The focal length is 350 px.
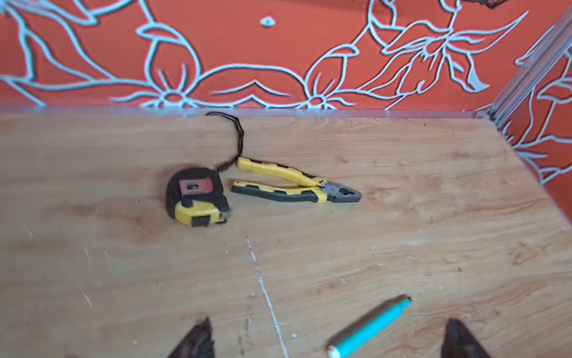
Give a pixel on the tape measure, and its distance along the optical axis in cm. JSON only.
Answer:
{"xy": [197, 198], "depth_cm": 41.4}

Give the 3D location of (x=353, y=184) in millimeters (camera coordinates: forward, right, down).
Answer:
(524, 102, 6)

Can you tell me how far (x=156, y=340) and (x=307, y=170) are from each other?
0.873ft

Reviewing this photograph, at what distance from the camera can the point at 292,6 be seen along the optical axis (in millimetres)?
468

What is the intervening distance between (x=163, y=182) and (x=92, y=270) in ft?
0.38

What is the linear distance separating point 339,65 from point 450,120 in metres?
0.28

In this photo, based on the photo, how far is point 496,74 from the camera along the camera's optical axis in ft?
2.25

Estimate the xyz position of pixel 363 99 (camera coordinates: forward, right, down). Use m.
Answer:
(0.643, 0.148, -0.142)

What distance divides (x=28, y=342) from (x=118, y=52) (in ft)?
1.01

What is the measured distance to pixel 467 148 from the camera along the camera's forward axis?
0.65 metres

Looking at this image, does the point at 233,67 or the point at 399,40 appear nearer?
the point at 233,67

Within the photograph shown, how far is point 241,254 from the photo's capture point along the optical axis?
1.392ft

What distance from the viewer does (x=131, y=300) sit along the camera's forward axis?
37.3cm

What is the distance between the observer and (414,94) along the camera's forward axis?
0.67m

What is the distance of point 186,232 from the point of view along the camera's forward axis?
1.392 feet

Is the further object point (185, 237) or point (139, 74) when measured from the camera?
point (139, 74)

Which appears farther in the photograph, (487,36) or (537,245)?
(487,36)

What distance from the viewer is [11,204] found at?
399 millimetres
